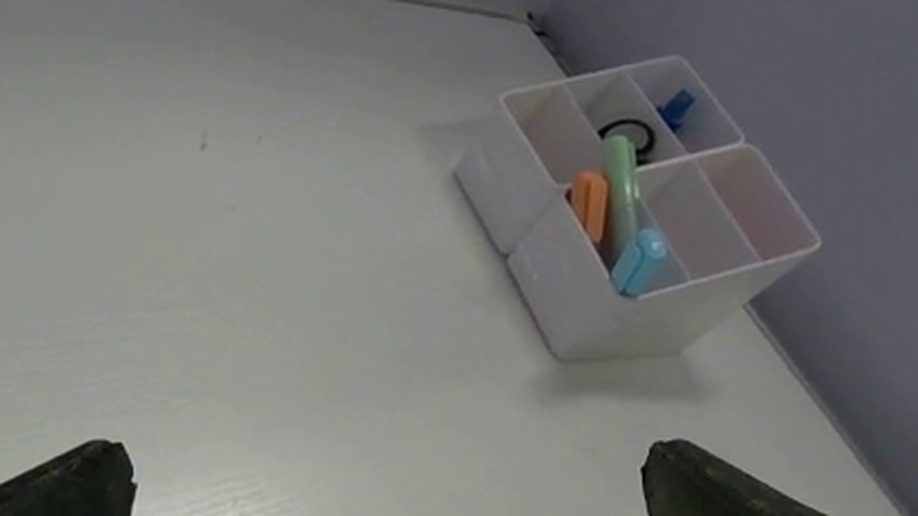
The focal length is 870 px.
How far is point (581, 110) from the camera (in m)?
0.67
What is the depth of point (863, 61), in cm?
73.1
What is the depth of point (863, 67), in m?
0.73
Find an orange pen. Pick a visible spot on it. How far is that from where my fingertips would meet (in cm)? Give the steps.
Where the fingertips would meet: at (385, 456), depth ≈ 14.9 cm
Orange pen: at (590, 210), depth ≈ 57.5 cm
Forward = object depth - fingertip depth = 57.5 - 14.9 = 42.6 cm
Right of the fingertips ≈ 11.9 cm
Down from the fingertips ≈ -11.6 cm
Distance = sqrt(forward^2 + right^2 + down^2) = sqrt(42.6^2 + 11.9^2 + (-11.6)^2) = 45.7 cm
